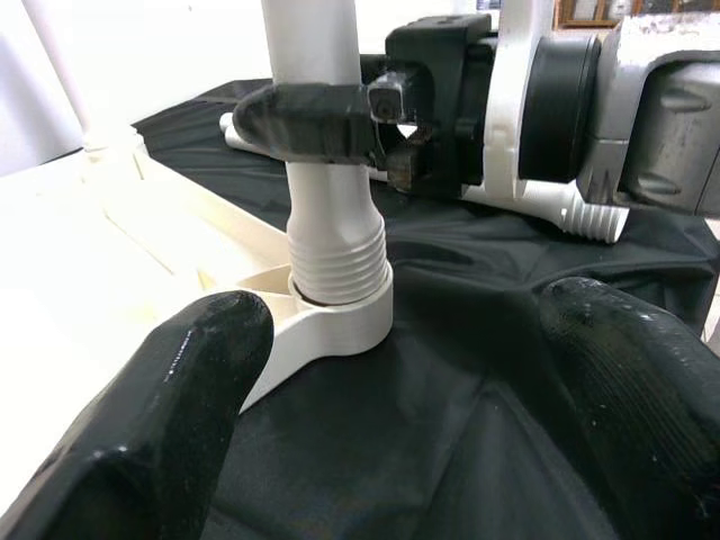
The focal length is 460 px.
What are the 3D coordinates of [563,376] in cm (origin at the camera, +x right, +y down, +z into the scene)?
(3.9, 2.0, 9.0)

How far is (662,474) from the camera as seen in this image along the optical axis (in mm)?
61

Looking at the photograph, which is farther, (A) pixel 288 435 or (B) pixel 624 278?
(B) pixel 624 278

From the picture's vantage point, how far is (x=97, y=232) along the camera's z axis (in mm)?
355

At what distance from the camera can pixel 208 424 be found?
0.069m

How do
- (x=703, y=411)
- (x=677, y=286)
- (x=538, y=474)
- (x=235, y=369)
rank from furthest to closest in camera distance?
(x=677, y=286) → (x=538, y=474) → (x=235, y=369) → (x=703, y=411)

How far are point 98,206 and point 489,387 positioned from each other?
1.165 feet

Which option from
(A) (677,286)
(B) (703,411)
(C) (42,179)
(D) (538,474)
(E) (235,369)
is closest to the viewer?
(B) (703,411)

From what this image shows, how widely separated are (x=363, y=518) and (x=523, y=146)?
5.66 inches

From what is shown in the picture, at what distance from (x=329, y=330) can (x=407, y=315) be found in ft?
0.173

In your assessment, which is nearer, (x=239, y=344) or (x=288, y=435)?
(x=239, y=344)

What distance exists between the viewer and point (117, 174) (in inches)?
15.19

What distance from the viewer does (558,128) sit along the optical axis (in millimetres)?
131

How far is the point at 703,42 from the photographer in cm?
10.9

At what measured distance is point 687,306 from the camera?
0.264m

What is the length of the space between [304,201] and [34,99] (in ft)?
1.428

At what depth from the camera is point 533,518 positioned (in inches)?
6.67

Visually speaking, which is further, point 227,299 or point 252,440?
point 252,440

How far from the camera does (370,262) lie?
8.62 inches

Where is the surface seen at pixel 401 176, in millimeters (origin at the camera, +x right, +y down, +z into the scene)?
(12, -32, 150)

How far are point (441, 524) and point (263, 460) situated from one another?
78mm

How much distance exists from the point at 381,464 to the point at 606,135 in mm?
147

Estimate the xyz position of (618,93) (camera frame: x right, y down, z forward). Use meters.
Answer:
(0.066, -0.047, 0.118)
